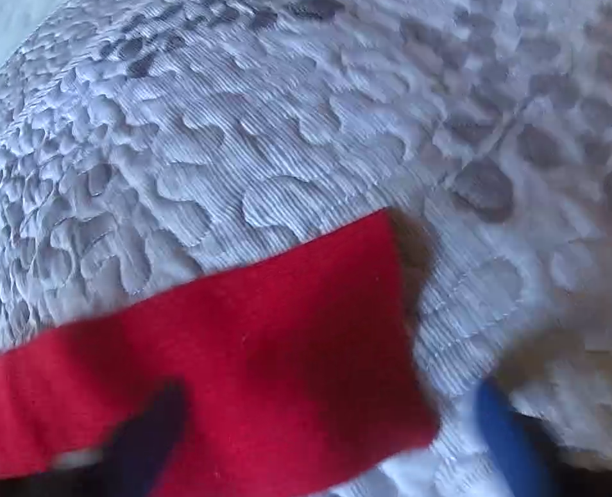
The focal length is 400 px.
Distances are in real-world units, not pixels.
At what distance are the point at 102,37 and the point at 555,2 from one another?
299mm

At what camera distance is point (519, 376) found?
0.361ft

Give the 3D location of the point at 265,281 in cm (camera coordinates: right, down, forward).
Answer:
(-1.5, 1.2, 14.2)

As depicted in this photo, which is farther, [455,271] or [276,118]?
[276,118]

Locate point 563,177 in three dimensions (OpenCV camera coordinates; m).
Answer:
(0.096, -0.028, 0.123)

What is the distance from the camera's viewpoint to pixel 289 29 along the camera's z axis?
17.9 centimetres

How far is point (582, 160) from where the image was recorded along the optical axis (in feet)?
0.404

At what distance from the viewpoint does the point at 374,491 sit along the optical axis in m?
0.112

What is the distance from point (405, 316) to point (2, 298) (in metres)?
0.228

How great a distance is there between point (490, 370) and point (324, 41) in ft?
0.518

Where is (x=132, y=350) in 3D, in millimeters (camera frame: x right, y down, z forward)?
(-72, 41, 148)

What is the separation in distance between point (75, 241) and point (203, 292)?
8.6 centimetres

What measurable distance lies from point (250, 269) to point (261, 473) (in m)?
0.075

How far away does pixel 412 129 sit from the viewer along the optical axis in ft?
0.473

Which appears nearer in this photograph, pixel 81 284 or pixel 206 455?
pixel 206 455

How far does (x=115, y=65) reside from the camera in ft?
0.706

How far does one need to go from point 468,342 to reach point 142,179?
155 millimetres

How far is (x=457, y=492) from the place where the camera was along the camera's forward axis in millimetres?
104

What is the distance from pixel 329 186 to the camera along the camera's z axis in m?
0.146

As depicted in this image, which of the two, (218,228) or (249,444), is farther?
(218,228)

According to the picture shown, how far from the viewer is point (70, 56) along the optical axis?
243 mm
